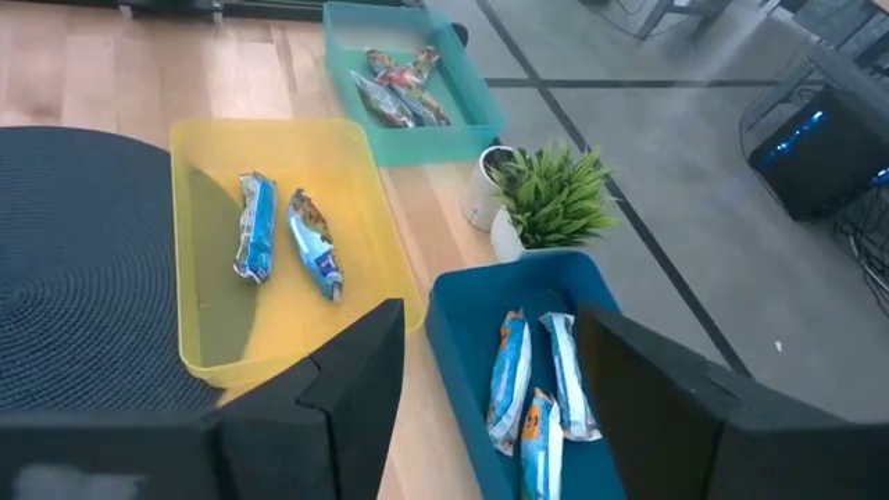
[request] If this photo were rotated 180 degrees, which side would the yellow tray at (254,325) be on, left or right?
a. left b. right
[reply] b
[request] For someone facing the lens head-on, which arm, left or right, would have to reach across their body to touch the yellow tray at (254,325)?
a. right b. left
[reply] b
